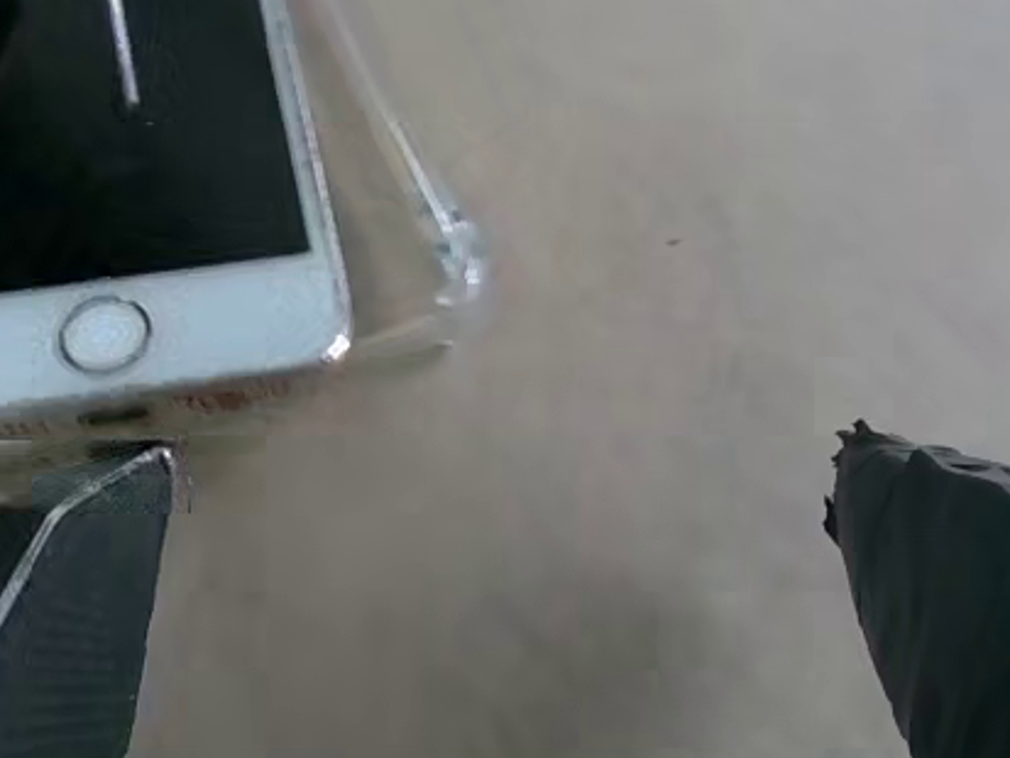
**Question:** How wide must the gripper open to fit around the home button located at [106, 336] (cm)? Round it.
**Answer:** 1

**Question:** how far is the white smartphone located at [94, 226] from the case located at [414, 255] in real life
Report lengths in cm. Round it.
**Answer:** 4

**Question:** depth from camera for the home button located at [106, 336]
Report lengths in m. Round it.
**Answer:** 0.11

